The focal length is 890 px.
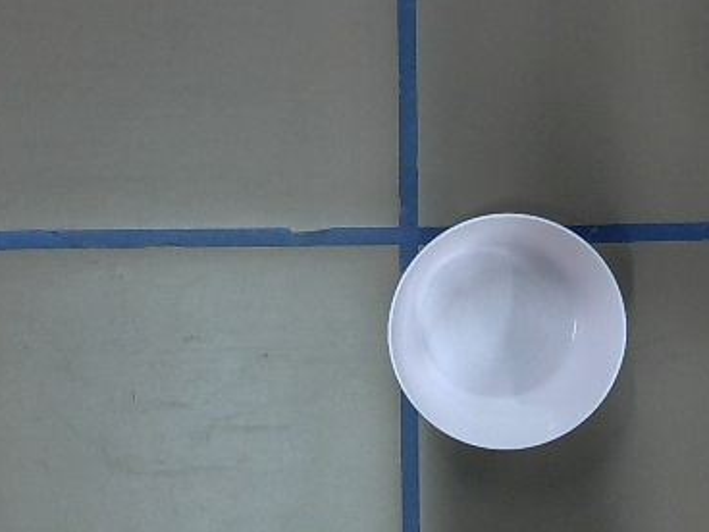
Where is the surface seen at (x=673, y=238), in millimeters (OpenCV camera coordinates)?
(174, -15, 476)

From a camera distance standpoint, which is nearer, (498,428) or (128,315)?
(498,428)

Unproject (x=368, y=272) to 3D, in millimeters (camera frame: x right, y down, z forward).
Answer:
(8, 4, 487)

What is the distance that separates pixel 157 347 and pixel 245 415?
0.060 metres

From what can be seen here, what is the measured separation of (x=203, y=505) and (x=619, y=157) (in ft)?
0.979

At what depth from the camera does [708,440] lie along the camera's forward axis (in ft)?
1.587

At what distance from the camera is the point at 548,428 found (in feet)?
1.473

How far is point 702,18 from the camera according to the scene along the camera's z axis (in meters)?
0.467

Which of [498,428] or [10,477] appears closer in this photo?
[498,428]

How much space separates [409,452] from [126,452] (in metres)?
0.156

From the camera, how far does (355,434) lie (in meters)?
0.494

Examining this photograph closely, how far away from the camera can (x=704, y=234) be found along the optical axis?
0.475m

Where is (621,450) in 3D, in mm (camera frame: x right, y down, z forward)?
(149, 103, 487)

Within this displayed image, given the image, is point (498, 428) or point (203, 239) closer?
point (498, 428)

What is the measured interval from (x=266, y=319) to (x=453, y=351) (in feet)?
0.340

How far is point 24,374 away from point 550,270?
291 mm

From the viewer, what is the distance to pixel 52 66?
0.487 meters

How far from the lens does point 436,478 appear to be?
19.44 inches

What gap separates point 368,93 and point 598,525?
27.1 centimetres

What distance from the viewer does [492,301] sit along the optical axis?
0.483 metres

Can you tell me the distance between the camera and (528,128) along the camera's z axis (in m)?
0.476
